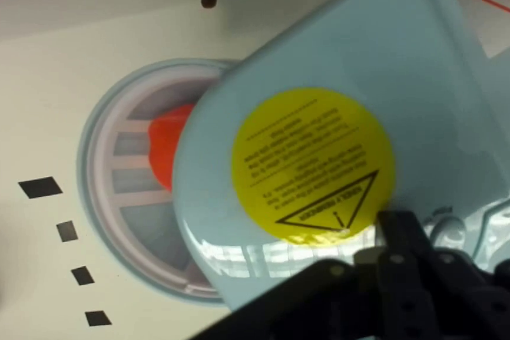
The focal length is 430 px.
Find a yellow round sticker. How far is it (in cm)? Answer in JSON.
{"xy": [313, 175], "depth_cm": 17.0}
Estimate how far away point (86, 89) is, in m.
0.381
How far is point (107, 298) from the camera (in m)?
0.448
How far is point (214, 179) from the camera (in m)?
0.176
